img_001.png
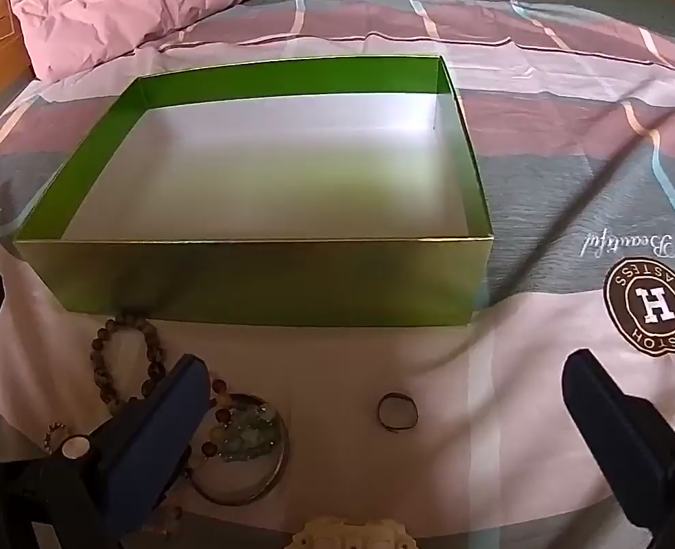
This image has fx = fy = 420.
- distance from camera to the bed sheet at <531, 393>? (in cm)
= 20.1
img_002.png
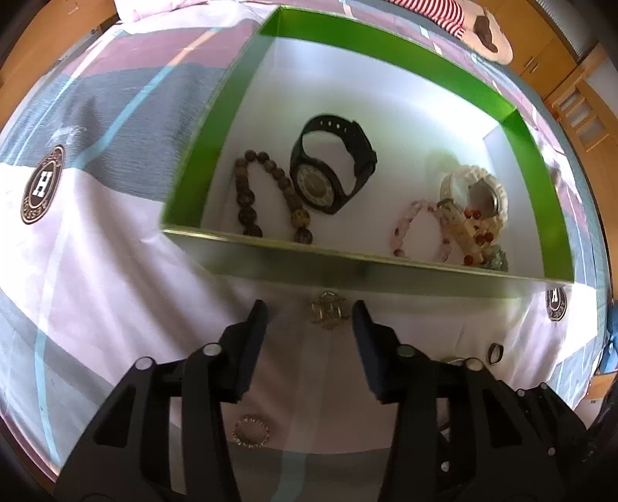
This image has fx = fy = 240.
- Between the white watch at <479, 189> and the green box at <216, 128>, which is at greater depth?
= white watch
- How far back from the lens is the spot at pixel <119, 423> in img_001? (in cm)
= 7.5
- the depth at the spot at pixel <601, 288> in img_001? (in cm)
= 23.6
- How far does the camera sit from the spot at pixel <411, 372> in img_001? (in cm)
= 21.8
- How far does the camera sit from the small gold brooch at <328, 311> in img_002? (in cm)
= 12.8
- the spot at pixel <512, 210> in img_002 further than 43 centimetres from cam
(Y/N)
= N.
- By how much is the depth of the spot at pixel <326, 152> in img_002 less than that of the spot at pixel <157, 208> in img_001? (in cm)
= 15.6
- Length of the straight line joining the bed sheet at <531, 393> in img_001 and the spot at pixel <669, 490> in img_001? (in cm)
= 15.7
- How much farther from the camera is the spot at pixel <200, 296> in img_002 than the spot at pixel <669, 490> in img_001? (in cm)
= 6.8
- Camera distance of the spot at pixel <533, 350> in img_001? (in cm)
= 21.7
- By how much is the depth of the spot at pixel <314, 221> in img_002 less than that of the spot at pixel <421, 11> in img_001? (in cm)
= 43.3
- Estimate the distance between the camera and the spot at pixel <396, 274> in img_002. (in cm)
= 8.2
